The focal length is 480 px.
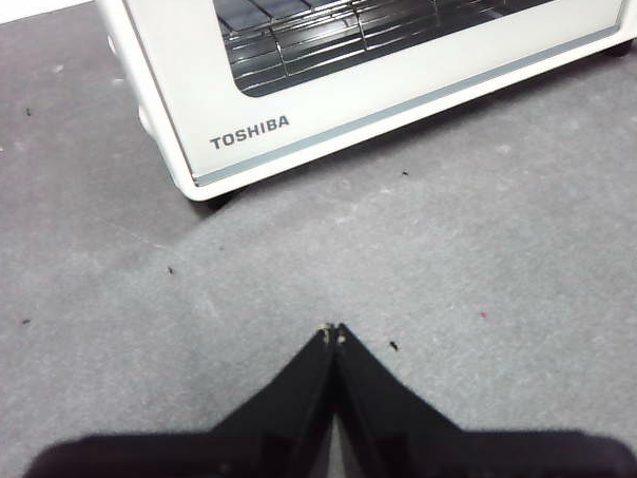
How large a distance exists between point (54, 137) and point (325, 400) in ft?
1.140

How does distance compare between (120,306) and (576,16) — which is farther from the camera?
(576,16)

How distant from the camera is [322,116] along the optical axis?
253 millimetres

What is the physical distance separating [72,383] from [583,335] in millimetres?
216

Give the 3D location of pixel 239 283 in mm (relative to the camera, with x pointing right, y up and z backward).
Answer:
(-39, -22, -237)

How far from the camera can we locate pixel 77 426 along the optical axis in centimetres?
19.4

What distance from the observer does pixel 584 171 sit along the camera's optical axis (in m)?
0.264

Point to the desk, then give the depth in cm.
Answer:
[496,306], 20.9 cm

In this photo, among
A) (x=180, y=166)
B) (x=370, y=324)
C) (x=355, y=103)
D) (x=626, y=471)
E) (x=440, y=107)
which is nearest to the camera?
(x=626, y=471)

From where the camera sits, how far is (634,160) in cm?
26.5

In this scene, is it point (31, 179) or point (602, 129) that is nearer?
point (602, 129)

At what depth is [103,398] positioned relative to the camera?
20.2 cm

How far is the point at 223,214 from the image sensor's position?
27.7cm

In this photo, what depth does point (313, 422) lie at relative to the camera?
89mm

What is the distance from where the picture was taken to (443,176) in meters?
0.277

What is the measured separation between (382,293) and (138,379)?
0.368 feet

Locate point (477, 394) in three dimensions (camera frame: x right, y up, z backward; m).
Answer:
(0.061, -0.059, -0.181)

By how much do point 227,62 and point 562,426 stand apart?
198 millimetres
